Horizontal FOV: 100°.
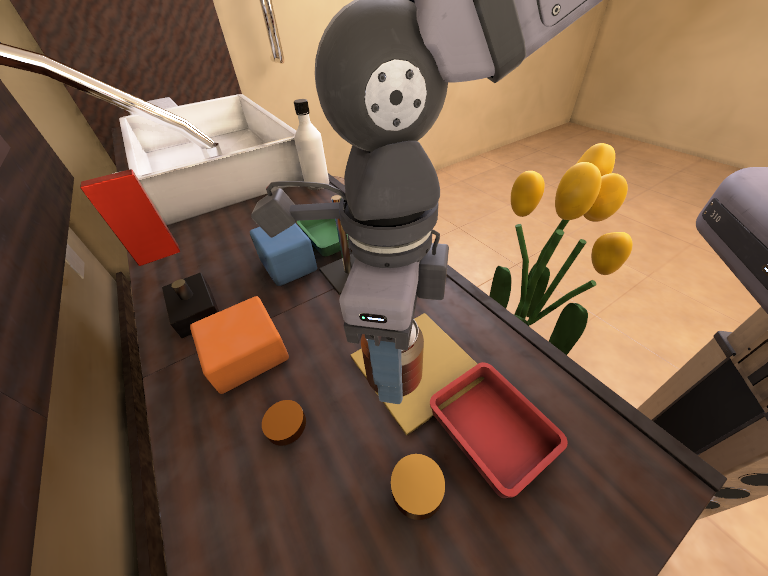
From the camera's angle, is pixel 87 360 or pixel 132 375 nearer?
pixel 87 360

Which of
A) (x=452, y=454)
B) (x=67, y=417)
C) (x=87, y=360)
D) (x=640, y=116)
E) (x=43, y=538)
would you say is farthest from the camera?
(x=640, y=116)

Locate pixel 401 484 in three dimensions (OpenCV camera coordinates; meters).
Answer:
(0.019, 0.218, 0.360)

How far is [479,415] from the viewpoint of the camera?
43.3 centimetres

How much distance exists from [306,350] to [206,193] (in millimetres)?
566

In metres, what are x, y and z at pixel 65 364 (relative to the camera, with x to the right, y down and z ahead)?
(-1.105, 0.265, 1.124)

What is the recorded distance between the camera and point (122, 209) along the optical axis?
0.442 m

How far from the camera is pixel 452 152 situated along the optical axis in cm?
291.1

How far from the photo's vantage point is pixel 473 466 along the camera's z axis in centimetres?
39.2

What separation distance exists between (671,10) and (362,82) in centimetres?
403.0

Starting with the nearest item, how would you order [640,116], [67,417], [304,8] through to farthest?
[67,417]
[304,8]
[640,116]

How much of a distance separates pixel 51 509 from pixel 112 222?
0.857 metres

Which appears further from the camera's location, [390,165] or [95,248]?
[95,248]

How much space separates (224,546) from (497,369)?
1.308ft

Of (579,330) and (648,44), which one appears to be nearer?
(579,330)

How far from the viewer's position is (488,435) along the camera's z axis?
41.4 cm

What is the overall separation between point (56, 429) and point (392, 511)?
1.133 m

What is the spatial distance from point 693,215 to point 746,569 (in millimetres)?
2124

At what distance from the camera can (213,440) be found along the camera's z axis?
1.409 ft

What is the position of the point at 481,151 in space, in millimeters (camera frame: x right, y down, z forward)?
(937, -1311, 3113)

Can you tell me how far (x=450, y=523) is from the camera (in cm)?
35.2

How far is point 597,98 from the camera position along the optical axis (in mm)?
3309

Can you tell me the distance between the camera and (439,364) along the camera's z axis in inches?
19.23
